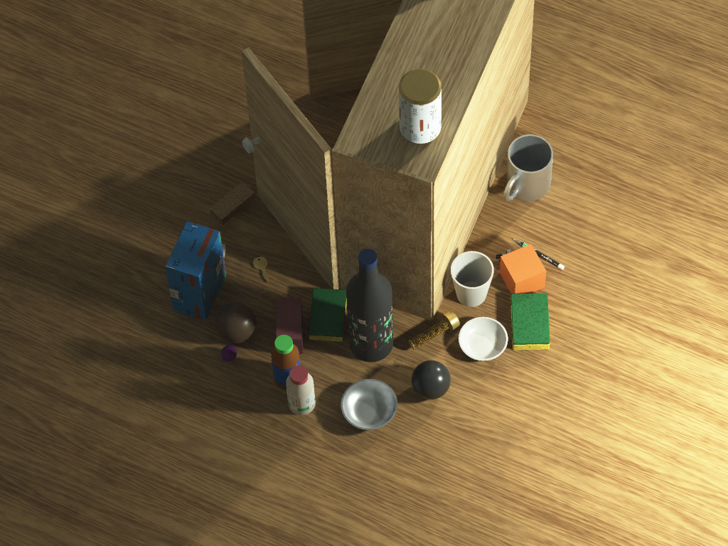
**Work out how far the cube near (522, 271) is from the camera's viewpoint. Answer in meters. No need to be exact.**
about 4.3 meters

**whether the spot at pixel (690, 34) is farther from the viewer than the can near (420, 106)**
yes

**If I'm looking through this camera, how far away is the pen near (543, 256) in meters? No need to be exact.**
about 4.4 meters

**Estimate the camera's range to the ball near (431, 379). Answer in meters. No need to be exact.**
about 4.2 meters

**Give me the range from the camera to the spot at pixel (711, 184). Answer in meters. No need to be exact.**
about 4.5 meters

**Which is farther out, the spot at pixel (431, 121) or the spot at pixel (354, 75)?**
the spot at pixel (354, 75)

